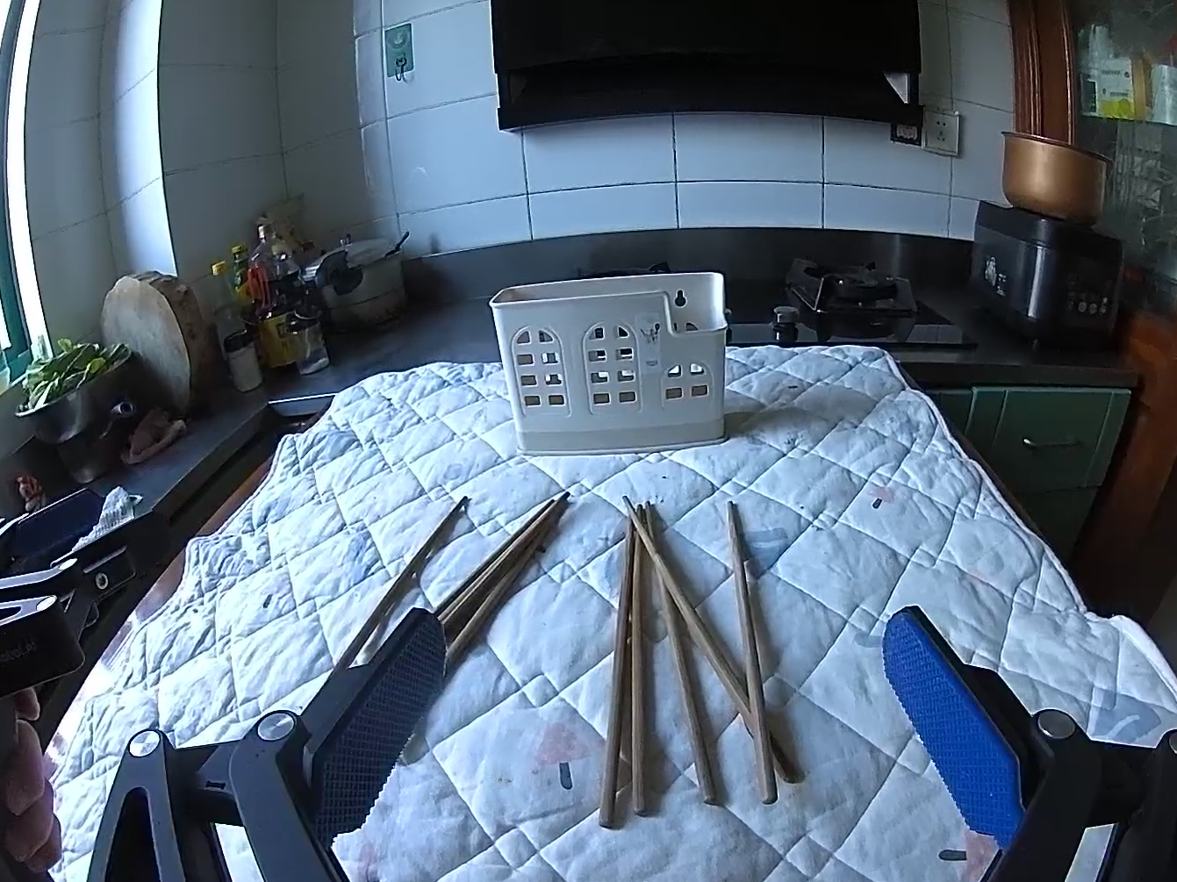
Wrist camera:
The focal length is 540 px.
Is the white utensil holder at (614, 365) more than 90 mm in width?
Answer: yes
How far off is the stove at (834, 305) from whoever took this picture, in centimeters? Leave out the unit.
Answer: 89.4
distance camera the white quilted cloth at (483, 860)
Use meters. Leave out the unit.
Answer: 0.182
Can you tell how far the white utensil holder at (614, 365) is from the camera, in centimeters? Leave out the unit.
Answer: 44.1
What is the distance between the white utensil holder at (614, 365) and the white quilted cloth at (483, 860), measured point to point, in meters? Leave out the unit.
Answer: 0.366
